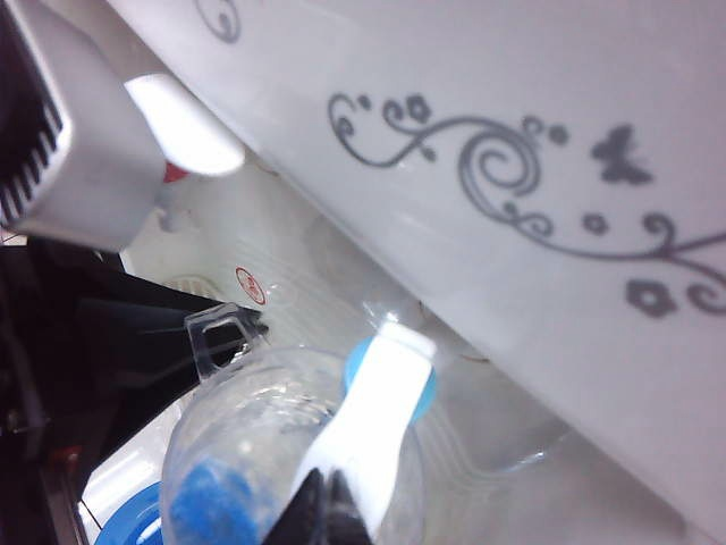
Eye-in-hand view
The z-distance from the camera to point <277, 116> is 10.5 centimetres.
The Euclidean distance from point <42, 44> to point <51, 461> measures 10.4 centimetres.
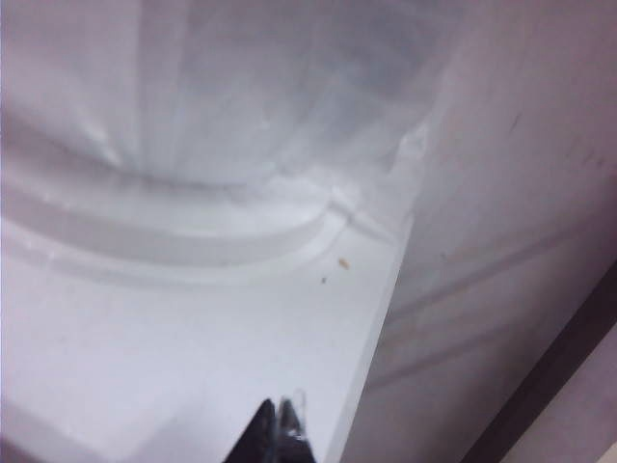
The z-distance from the camera to the dispenser located at <194, 329> is 15.6 centimetres.
The Euclidean distance from the dispenser located at <194, 329> to point <76, 64> measures 9.2 centimetres.
